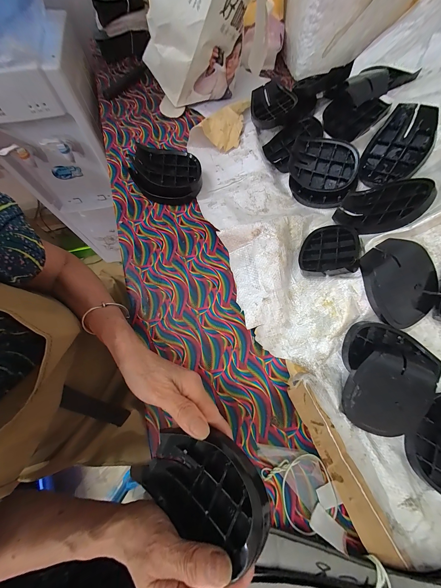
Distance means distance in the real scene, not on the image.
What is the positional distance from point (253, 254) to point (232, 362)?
0.181 meters

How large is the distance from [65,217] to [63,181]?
0.490ft

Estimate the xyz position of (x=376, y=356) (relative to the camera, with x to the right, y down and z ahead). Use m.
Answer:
(0.209, 0.084, 0.287)

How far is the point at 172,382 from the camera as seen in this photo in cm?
22.3

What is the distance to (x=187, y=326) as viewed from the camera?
347 mm

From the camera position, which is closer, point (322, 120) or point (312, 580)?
point (312, 580)

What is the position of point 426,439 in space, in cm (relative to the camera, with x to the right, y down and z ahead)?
(27.4, 19.2, 28.3)

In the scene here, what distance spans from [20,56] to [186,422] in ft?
2.458

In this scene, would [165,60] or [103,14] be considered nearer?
[165,60]

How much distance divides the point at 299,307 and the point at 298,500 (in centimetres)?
25.7

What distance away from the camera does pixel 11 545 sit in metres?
0.238

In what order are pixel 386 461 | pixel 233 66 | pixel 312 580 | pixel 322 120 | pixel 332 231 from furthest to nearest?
pixel 233 66
pixel 322 120
pixel 332 231
pixel 386 461
pixel 312 580

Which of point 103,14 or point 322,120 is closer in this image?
point 322,120

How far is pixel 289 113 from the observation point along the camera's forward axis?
0.444m

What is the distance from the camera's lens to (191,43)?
44.9 cm

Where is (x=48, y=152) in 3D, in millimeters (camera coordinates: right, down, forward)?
(-480, -396, 597)

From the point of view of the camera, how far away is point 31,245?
0.259 metres

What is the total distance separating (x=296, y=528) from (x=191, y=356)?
24.6 centimetres

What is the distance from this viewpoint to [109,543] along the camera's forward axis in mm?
202

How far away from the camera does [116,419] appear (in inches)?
14.20

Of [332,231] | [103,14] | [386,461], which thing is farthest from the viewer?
[103,14]

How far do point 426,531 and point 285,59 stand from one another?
101.0cm

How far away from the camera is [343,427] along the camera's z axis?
0.943 ft
